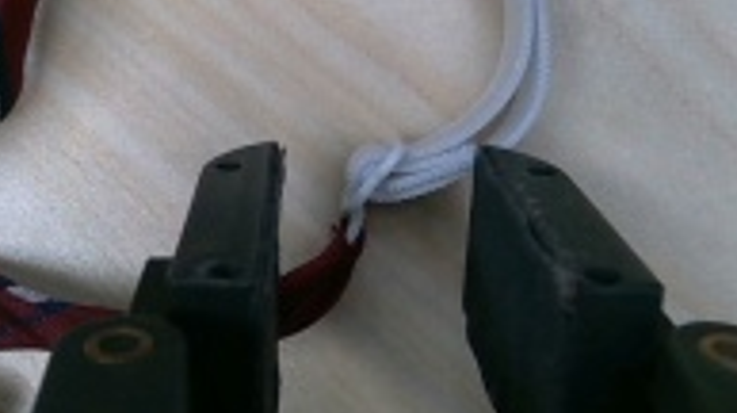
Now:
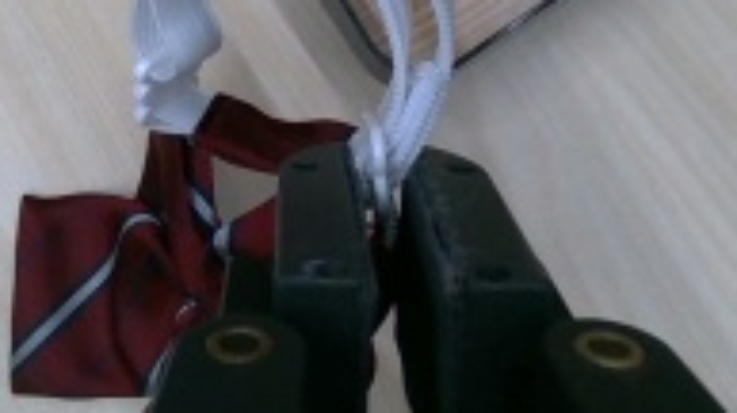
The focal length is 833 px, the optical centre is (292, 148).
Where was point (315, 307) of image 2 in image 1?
on the gripper
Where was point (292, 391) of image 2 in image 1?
on the gripper
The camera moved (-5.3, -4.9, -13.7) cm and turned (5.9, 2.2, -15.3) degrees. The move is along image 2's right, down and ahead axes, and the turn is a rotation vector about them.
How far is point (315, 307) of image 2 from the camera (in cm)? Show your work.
In image 1: it moves with the camera, so can't triangulate
Depth ≈ 7.5 cm
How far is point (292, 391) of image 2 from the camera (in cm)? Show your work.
In image 1: it moves with the camera, so can't triangulate
Depth ≈ 6.4 cm
